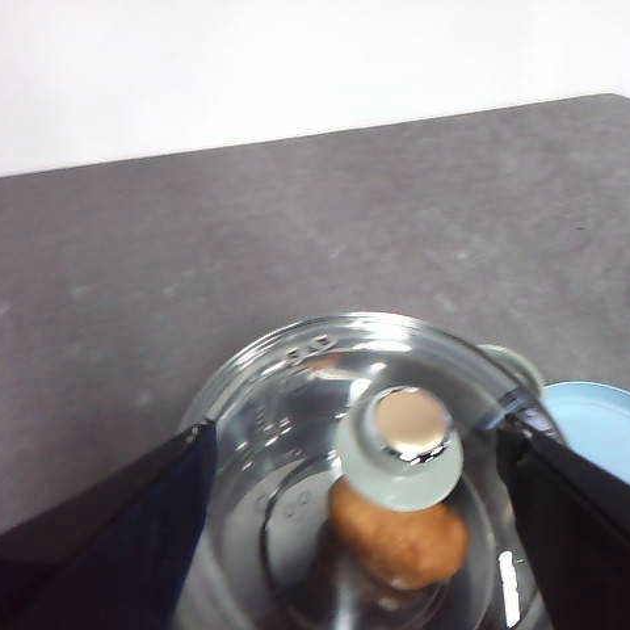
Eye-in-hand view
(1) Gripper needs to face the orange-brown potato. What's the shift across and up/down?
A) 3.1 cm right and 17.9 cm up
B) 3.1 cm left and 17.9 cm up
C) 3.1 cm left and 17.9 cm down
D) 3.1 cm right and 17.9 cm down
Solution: D
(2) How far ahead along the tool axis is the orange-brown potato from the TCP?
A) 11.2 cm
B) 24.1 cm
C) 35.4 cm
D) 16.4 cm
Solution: D
